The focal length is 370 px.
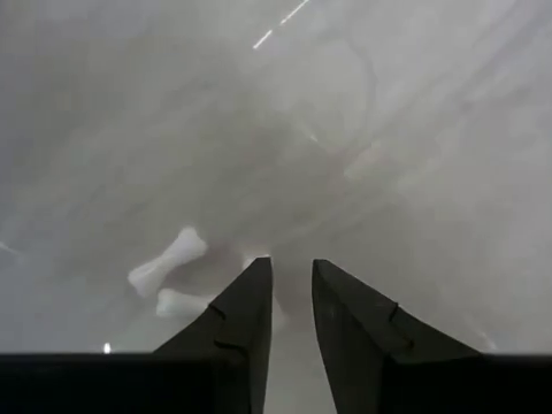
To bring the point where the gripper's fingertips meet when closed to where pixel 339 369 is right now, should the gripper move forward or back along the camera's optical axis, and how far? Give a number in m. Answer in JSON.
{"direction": "back", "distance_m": 0.029}

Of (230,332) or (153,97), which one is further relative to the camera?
(153,97)

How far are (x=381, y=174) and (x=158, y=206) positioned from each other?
0.068 m

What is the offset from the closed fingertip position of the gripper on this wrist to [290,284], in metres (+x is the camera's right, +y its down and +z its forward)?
(-0.001, 0.004, 0.007)

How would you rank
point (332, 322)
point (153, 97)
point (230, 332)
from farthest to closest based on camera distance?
point (153, 97), point (332, 322), point (230, 332)

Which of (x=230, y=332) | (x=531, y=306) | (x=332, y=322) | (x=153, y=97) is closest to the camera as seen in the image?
(x=230, y=332)

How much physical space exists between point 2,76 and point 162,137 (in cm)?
4.6

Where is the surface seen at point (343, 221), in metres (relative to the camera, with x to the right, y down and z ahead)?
(0.021, 0.004, 0.116)

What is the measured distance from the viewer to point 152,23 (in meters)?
0.102

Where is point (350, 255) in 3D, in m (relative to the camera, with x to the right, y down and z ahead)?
(0.023, 0.015, 0.118)

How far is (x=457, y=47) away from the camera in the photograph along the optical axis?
113 mm

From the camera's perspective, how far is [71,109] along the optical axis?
4.01 inches

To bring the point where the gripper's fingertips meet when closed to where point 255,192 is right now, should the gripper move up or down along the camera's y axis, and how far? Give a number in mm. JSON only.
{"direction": "up", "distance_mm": 24}

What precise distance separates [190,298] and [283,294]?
0.029 m

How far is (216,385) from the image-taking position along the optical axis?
0.116 ft

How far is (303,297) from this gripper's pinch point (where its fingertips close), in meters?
0.012

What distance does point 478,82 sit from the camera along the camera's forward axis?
115 mm

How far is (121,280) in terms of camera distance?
0.110 meters

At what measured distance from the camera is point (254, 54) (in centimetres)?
10.6

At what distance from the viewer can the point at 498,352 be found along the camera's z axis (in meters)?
0.129

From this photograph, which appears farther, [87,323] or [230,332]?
[87,323]

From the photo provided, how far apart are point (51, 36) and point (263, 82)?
0.196 ft

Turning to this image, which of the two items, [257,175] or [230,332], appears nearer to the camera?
[230,332]

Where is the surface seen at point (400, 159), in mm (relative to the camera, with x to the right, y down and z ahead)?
(38, -15, 115)

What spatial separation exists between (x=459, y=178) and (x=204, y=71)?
0.276 ft

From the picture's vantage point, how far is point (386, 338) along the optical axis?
0.063m

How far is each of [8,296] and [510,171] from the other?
6.26 inches
